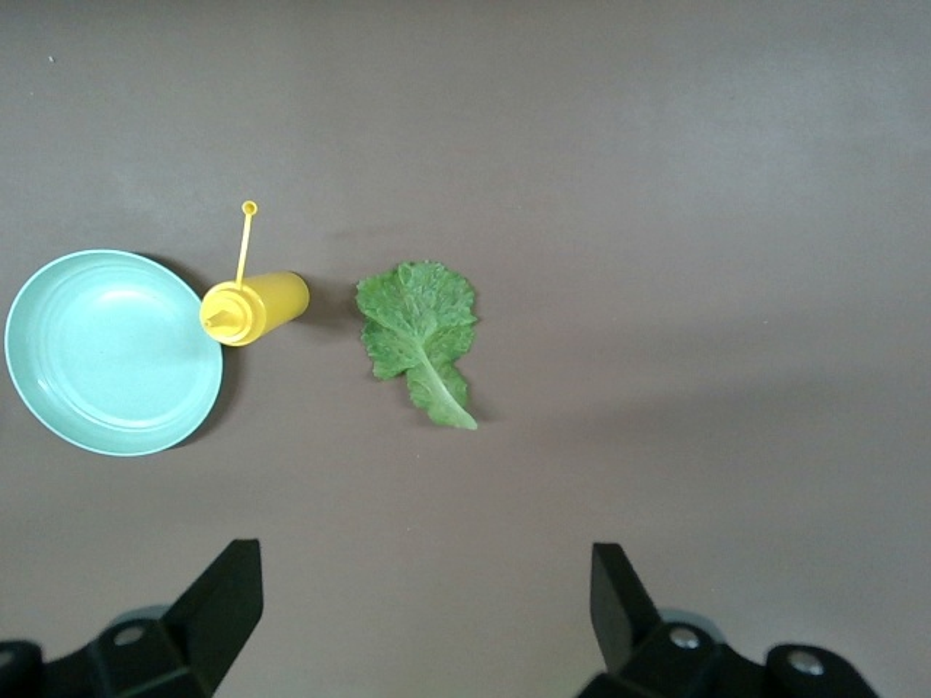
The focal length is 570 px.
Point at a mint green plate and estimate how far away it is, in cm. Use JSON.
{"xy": [114, 362], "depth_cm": 54.6}
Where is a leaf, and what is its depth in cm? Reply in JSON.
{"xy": [415, 306], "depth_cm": 53.7}
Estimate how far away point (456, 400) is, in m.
0.56
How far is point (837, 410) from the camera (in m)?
0.59
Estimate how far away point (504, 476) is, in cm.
59.0
